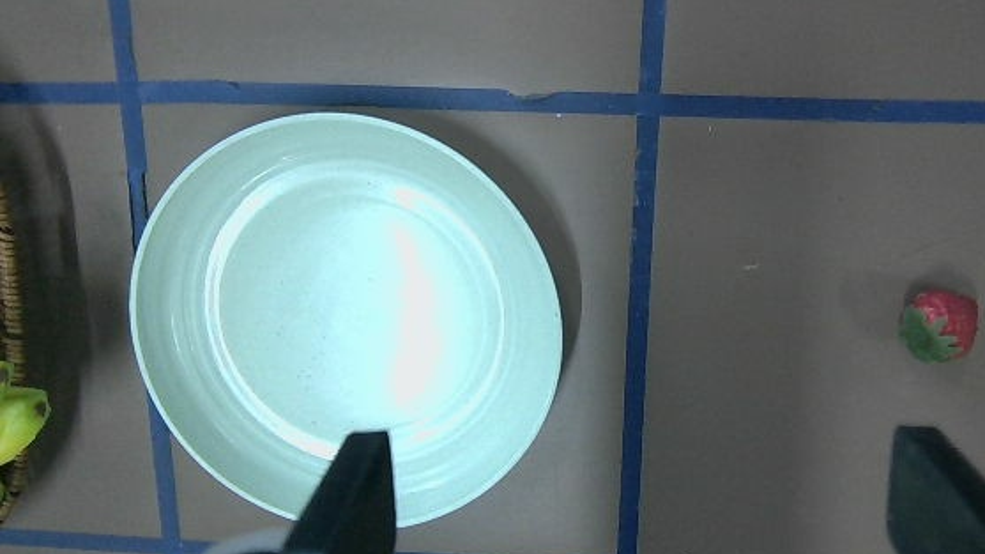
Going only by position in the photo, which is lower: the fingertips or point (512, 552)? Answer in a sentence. In the photo, point (512, 552) appears lower than the fingertips.
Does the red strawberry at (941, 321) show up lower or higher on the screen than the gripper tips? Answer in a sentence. The red strawberry at (941, 321) is higher in the frame.
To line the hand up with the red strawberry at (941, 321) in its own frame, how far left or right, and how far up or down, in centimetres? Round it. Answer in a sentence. The gripper should go 14 cm right and 3 cm down.
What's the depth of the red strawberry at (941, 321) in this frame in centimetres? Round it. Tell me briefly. Close to 36 cm.
